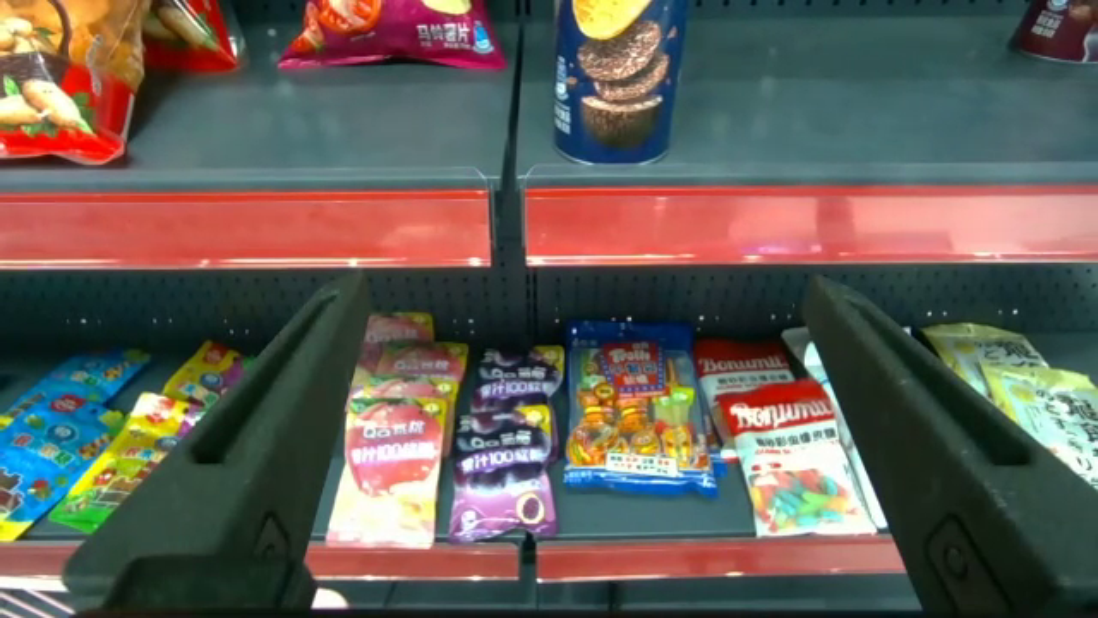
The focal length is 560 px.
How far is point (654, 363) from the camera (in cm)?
68.1
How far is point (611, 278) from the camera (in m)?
0.70
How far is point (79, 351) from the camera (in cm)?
75.8
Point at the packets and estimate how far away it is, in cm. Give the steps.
Position in the image: (637, 419)
Edge pixels: (570, 406), (700, 409)
Size in the image = sqrt((700 - 570)^2 + (409 - 406)^2) = 130 px
Physical size ≈ 15.1 cm
Depth = focal length * physical size / size in the image = 560 * 15.1 / 130 = 65.0 cm
